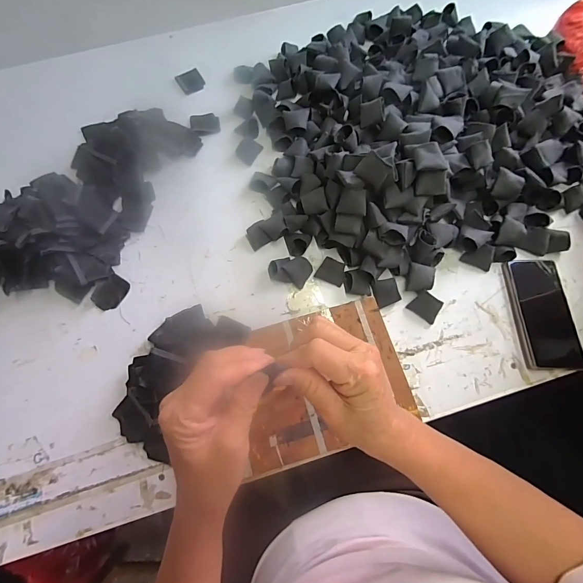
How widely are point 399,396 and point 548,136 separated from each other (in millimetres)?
505

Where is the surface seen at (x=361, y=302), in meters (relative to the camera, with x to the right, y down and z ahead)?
(0.103, 0.016, 0.491)

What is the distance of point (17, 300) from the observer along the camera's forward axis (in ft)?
1.655

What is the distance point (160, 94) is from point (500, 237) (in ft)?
2.153

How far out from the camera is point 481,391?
460 millimetres

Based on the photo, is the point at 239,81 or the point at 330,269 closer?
the point at 330,269

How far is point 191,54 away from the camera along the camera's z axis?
65.7 cm

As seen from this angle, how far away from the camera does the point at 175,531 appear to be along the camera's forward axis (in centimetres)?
24.1

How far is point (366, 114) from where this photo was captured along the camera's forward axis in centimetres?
49.6

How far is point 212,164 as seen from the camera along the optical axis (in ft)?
1.886

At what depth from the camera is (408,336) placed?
0.486 metres

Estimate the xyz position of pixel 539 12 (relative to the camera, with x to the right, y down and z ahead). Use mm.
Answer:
(522, -590, 699)

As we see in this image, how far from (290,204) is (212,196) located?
0.449 ft

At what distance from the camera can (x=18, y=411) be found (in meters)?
0.453

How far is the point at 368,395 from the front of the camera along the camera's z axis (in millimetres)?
233

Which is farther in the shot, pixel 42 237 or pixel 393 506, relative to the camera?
pixel 42 237

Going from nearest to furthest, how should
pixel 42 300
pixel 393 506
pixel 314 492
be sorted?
pixel 393 506
pixel 42 300
pixel 314 492

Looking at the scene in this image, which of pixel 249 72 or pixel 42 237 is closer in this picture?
pixel 42 237

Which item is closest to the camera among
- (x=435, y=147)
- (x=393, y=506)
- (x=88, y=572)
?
(x=393, y=506)

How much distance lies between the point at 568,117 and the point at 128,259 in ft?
2.453

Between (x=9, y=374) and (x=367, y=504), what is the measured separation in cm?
52.1

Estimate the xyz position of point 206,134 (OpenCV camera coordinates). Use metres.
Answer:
(-0.155, -0.286, 0.597)

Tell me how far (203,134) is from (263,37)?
0.260 m
